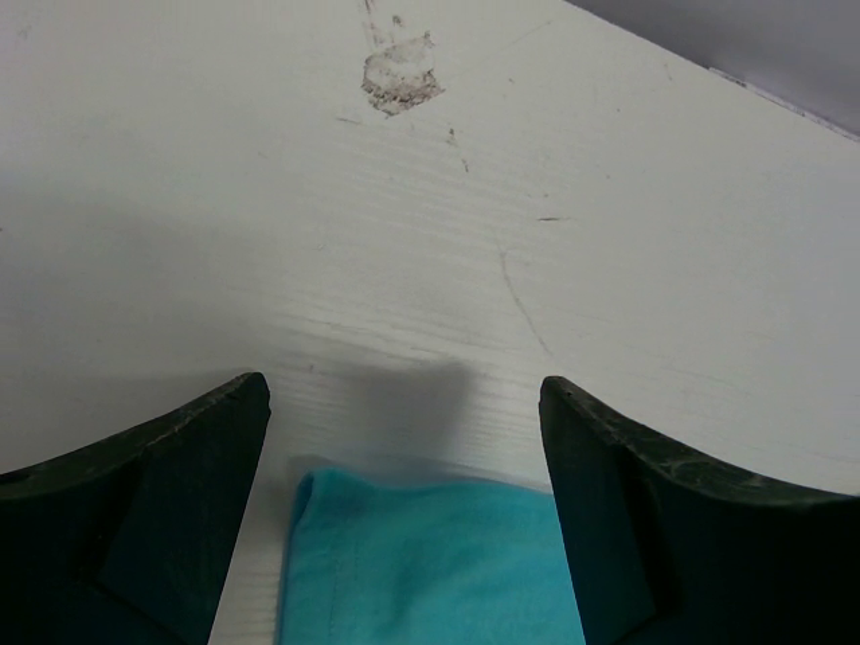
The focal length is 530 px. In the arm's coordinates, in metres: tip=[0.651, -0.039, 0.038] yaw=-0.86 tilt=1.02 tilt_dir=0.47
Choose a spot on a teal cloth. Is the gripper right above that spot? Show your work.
Teal cloth: at (458, 563)
Where the gripper would land: (384, 385)
Offset right in the image ~ 0.027 m
Offset up in the image ~ -0.058 m
Image right, in the arm's axes = (cos(yaw), sin(yaw)) = (cos(-0.86), sin(-0.86)) = (0.652, -0.758)
Image up, in the arm's axes = (-sin(yaw), cos(yaw)) = (0.758, 0.652)
Move = offset right * image right + offset up * image up = 0.027 * (0.652, -0.758) + (-0.058) * (0.758, 0.652) = (-0.026, -0.058) m
Target = tip + move = (0.651, -0.039) + (-0.026, -0.058) = (0.625, -0.097) m
Distance to move = sqrt((-0.026)**2 + (-0.058)**2) = 0.064 m
Lined up (within 0.02 m)? 0.064 >= 0.02, so no
